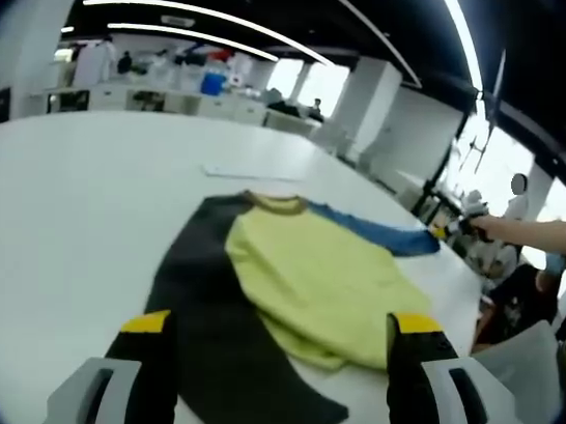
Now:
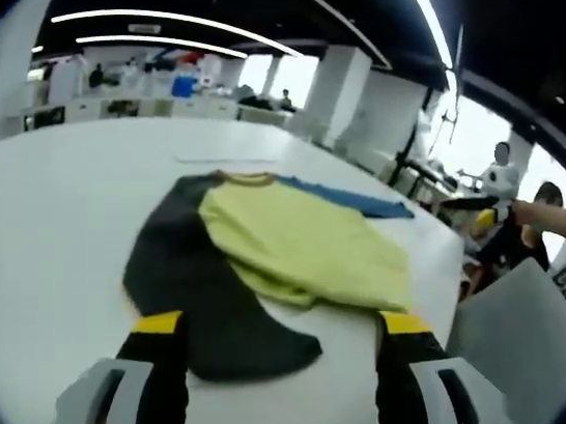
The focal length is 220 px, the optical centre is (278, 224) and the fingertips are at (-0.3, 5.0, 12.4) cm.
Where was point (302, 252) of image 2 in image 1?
[334, 305]
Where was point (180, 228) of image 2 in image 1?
[205, 265]
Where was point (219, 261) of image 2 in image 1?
[249, 314]
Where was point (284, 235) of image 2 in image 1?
[316, 282]
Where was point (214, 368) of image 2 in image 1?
out of view
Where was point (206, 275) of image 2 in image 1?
[234, 327]
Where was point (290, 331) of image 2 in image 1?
[318, 397]
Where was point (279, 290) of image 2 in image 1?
[309, 351]
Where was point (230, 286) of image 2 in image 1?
[259, 340]
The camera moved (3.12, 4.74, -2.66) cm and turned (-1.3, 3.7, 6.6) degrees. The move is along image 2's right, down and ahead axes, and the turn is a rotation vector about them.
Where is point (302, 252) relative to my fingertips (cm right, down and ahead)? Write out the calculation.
Match in image 1: (334, 305)
Lens distortion: too large to triangulate
Depth ≈ 27.3 cm
Right of the camera = (x - centre x) · depth / focal length = (302 - 278) · 27.3 / 220 = 3.0 cm
Down from the camera = (y - centre y) · depth / focal length = (252 - 224) · 27.3 / 220 = 3.5 cm
Offset = (right, down, depth) - fingertips = (3.0, 3.5, 27.3) - (-0.3, 5.0, 12.4) = (3.3, -1.5, 14.9) cm
If I closed now, would that point be between the fingertips? no
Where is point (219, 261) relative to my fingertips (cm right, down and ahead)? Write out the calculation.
Match in image 1: (249, 314)
Lens distortion: too large to triangulate
Depth ≈ 22.7 cm
Right of the camera ≈ -6.4 cm
Down from the camera ≈ 4.0 cm
Offset = (right, down, depth) - fingertips = (-6.4, 4.0, 22.7) - (-0.3, 5.0, 12.4) = (-6.1, -1.0, 10.3) cm
If I closed now, would that point be between the fingertips? no
